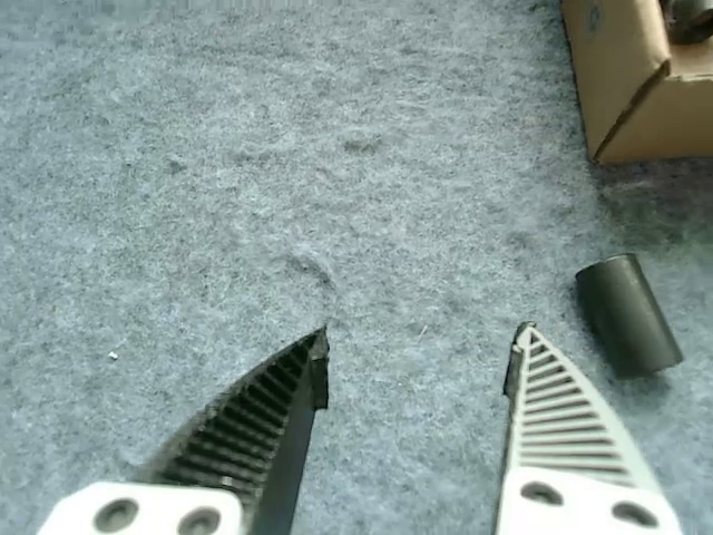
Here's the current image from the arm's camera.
The direct distance between the box at (630, 83) and the loose sleeve at (627, 314) works out to 6.3 centimetres.
When the box at (630, 83) and pixel (247, 259) are compared by distance to the camera, the closer is the box at (630, 83).
Between pixel (390, 210) and the loose sleeve at (627, 314), the one that comes first in depth is the loose sleeve at (627, 314).
Of the two, pixel (133, 318) and pixel (242, 430), the one nearest the camera is pixel (242, 430).
The estimated depth of pixel (371, 103) from the camera is 18.9 centimetres.
Looking through the camera, pixel (687, 509) is about 14.0 centimetres away.
